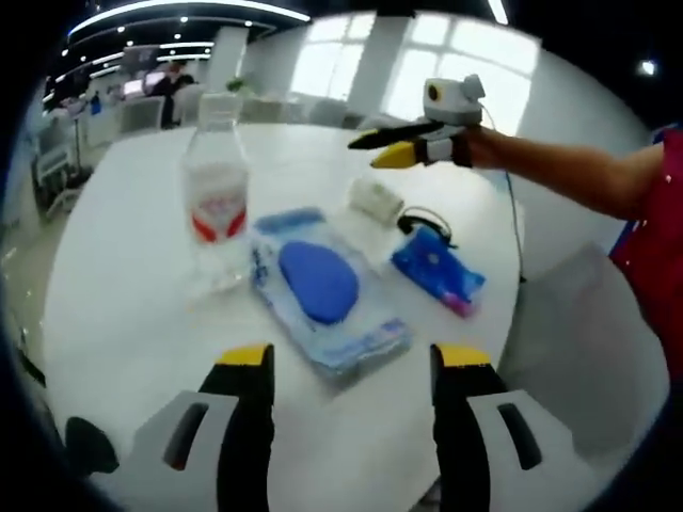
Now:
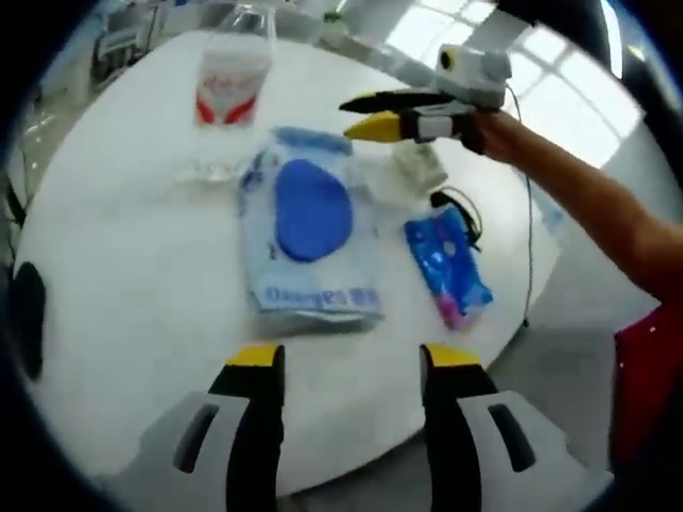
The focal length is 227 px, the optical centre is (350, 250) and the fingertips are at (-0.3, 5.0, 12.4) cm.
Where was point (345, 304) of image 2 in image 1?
[384, 337]
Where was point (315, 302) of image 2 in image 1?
[364, 346]
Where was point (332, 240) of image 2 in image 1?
[347, 295]
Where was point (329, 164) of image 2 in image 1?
[312, 236]
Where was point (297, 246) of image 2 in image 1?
[326, 312]
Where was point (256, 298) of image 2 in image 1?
[321, 363]
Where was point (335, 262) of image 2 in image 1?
[361, 311]
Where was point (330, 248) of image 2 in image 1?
[350, 301]
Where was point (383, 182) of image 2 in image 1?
[358, 231]
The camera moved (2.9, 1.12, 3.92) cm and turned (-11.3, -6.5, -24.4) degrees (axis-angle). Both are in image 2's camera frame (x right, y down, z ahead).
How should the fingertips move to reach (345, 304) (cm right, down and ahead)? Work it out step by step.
Same point in image 1: (384, 337)
Lens distortion: small
With the camera's turn undone = (384, 337) rotated by (11.3, 6.5, 24.4) degrees = (379, 302)
Disparity in x = 379 - 345 = 34 px
Pixels from centre = 379 - 350 = 29 px
Depth = (focal length × move right - pixels from centre × move ahead) / disparity = (227 × 2.9 - 29 × 3.92) / 34 = (658.3 - 113.68) / 34 = 544.62 / 34 = 16.0 cm
Right of the camera = (x - centre x) × depth / focal length = (345 - 350) × 16.0 / 227 = -0.4 cm
Down from the camera = (y - centre y) × depth / focal length = (304 - 250) × 16.0 / 227 = 3.8 cm
Offset = (right, down, depth) - fingertips = (-0.4, 3.8, 16.0) - (-0.3, 5.0, 12.4) = (-0.1, -1.2, 3.6) cm
Between the fingers? no
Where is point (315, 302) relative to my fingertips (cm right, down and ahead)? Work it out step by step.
Same point in image 1: (364, 346)
Lens distortion: small
With the camera's turn undone = (364, 346) rotated by (11.3, 6.5, 24.4) degrees = (358, 301)
Disparity in x = 358 - 315 = 43 px
Pixels from centre = 358 - 350 = 8 px
Depth = (focal length × move right - pixels from centre × move ahead) / disparity = (227 × 2.9 - 8 × 3.92) / 43 = (658.3 - 31.36) / 43 = 626.94 / 43 = 14.6 cm
Right of the camera ≈ -2.3 cm
Down from the camera ≈ 3.5 cm
Offset = (right, down, depth) - fingertips = (-2.3, 3.5, 14.6) - (-0.3, 5.0, 12.4) = (-2.0, -1.5, 2.2) cm
Between the fingers? no
